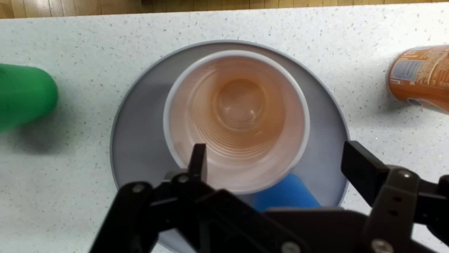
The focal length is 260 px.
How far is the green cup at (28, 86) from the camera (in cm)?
27.4
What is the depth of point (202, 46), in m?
0.258
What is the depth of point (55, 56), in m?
0.288
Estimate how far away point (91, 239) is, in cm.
34.3
